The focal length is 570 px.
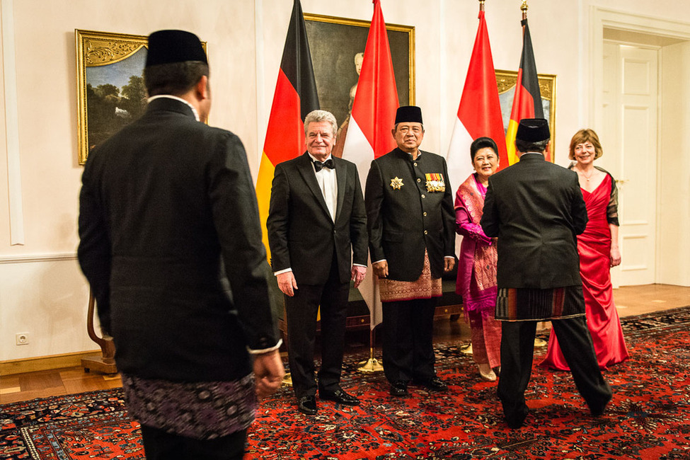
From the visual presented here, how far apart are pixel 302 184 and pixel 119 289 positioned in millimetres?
1844

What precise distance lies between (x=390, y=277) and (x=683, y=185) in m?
5.85

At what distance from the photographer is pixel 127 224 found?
1.35m

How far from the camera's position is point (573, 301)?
283 centimetres

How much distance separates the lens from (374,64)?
4.18 meters

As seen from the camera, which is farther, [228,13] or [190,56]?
[228,13]

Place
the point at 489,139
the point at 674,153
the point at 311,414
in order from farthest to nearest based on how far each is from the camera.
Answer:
the point at 674,153 → the point at 489,139 → the point at 311,414

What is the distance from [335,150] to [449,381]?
2.32 m

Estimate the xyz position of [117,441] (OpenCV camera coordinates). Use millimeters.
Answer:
(-1088, 1012, 2734)

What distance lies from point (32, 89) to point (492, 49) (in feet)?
13.8

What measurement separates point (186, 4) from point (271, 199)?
7.31 ft

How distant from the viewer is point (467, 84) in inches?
182

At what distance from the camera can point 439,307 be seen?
4645 millimetres

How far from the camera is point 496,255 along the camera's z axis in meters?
3.72

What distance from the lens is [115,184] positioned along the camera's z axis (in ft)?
4.48

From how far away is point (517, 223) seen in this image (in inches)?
111

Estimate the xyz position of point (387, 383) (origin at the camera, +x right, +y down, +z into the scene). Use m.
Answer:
(0.27, 0.98, 3.62)

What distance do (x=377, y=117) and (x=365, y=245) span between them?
4.10 feet

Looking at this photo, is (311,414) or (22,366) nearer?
(311,414)

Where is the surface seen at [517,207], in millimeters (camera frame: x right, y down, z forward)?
(851, -113, 2814)

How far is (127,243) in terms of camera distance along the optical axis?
4.45ft

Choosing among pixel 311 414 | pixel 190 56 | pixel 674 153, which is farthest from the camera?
pixel 674 153

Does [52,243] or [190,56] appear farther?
[52,243]
